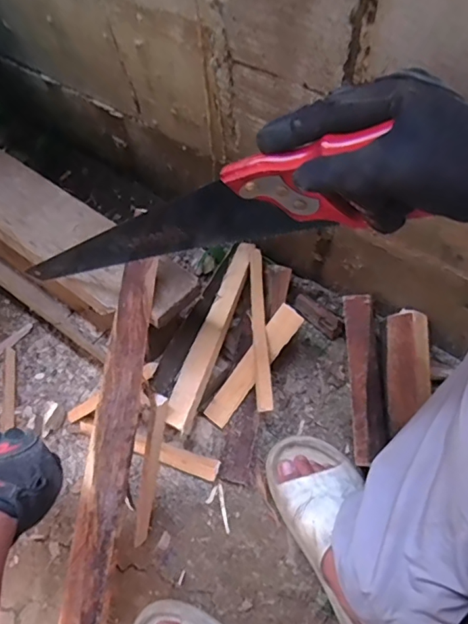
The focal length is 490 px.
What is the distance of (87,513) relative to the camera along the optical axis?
536 mm

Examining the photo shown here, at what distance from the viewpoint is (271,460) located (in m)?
0.685

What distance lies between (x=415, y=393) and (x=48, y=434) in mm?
539

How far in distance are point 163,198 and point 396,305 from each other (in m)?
0.461

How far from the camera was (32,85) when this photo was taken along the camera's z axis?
85.1 centimetres

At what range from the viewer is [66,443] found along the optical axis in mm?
745

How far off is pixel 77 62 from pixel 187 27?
0.875ft

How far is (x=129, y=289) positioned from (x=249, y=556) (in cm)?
40.0

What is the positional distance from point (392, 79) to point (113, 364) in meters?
0.398

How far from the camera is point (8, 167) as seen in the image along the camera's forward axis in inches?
27.89

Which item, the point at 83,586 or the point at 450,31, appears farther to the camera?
the point at 83,586

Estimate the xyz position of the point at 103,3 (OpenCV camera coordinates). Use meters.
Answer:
(-0.153, -0.363, 0.574)

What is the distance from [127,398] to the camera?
558mm

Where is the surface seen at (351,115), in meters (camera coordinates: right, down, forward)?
(0.077, -0.129, 0.322)

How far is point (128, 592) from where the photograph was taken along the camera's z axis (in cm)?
66.5

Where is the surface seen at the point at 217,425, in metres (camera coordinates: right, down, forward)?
(-0.024, 0.170, 0.728)

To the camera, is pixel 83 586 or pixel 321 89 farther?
pixel 83 586

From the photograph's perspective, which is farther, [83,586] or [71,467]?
[71,467]

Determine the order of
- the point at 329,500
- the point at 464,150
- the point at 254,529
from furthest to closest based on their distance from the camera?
the point at 254,529
the point at 329,500
the point at 464,150

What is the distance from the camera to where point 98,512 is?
540mm

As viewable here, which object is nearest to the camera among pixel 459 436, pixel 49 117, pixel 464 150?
pixel 464 150

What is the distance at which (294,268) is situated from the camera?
2.661ft

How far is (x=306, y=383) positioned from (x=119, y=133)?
50.8 cm
